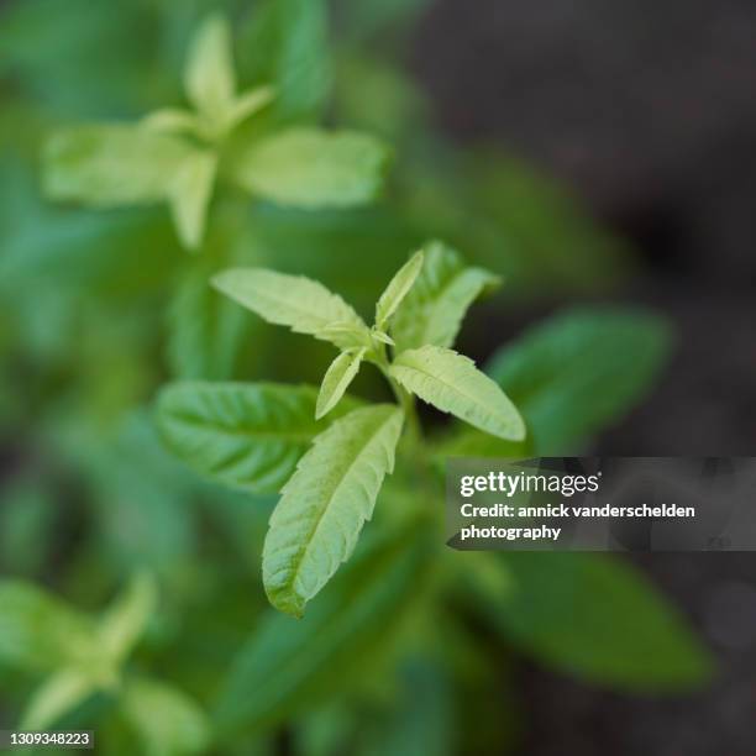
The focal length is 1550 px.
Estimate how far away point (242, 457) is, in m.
0.284
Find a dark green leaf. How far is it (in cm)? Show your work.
Position in the image: (599, 623)
Edges: (503, 566), (710, 672)
Apparent span = sqrt((710 - 503)**2 + (672 - 566)**2) = 233 px
True span ~ 5.7 cm
Distance from the camera = focal length * true span / apparent span = 1550 * 5.7 / 233 = 37.9 cm
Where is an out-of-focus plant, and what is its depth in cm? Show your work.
Position in the image: (210, 152)
Edges: (47, 152), (386, 150)
Apparent span = sqrt((386 - 47)**2 + (152 - 150)**2) = 339 px
True span ~ 7.1 cm
Distance from the camera = focal length * true span / apparent span = 1550 * 7.1 / 339 = 32.5 cm
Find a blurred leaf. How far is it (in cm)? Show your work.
Position in the image: (324, 636)
Edges: (220, 728), (425, 545)
Apparent span = sqrt((425 - 220)**2 + (728 - 545)**2) = 275 px
True span ~ 5.8 cm
Distance from the camera = focal length * true span / apparent span = 1550 * 5.8 / 275 = 32.7 cm
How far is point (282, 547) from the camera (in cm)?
25.5
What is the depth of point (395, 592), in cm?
33.2
